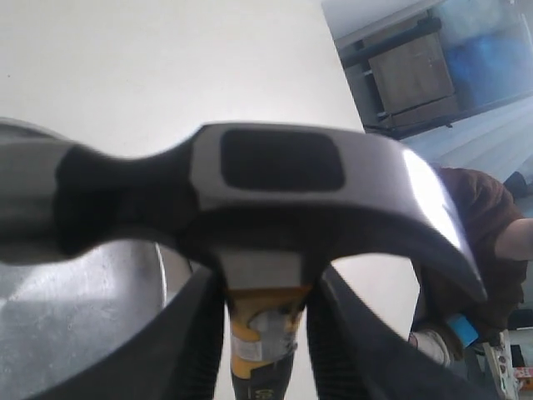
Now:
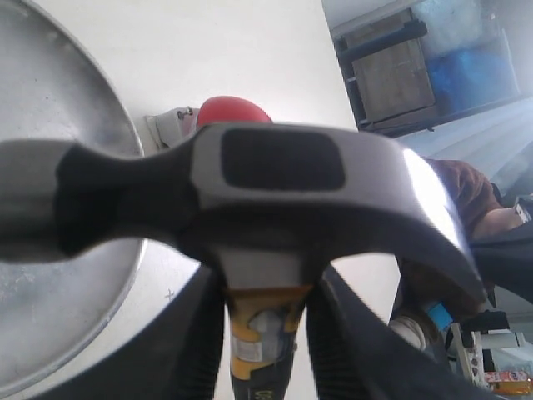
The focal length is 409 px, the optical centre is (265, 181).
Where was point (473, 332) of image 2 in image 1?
[501, 332]
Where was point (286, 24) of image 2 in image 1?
[292, 60]
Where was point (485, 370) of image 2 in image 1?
[514, 366]
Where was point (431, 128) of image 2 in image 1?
[450, 125]
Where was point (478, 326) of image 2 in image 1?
[505, 324]
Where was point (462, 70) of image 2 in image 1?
[482, 58]
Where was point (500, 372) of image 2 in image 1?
[529, 368]
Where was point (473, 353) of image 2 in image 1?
[500, 351]
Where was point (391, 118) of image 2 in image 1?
[410, 111]
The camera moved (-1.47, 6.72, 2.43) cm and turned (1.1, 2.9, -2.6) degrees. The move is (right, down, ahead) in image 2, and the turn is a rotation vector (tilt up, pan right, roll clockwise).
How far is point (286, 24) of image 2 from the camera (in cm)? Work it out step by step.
Same point in image 1: (292, 60)
Lens distortion: small
Without the rotation = (292, 60) rotated by (-1.1, -2.9, 2.6) degrees = (276, 70)
Disparity in y = 70 - 24 = 46 px
Pixels from centre = 70 - 181 = -111 px
Depth = (focal length · move down - pixels from centre · move ahead) / disparity = (409 · 6.72 - (-111) · 2.43) / 46 = (2748.48 - (-269.73)) / 46 = 3018.21 / 46 = 65.6 cm
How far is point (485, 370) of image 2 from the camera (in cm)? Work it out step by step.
Same point in image 1: (514, 366)
Lens distortion: small
Without the rotation = (514, 366) rotated by (-1.1, -2.9, 2.6) degrees = (480, 381)
Disparity in y = 381 - 370 = 11 px
Pixels from centre = 381 - 181 = 200 px
Depth = (focal length · move down - pixels from centre · move ahead) / disparity = (409 · 6.72 - 200 · 2.43) / 11 = (2748.48 - 486) / 11 = 2262.48 / 11 = 205.7 cm
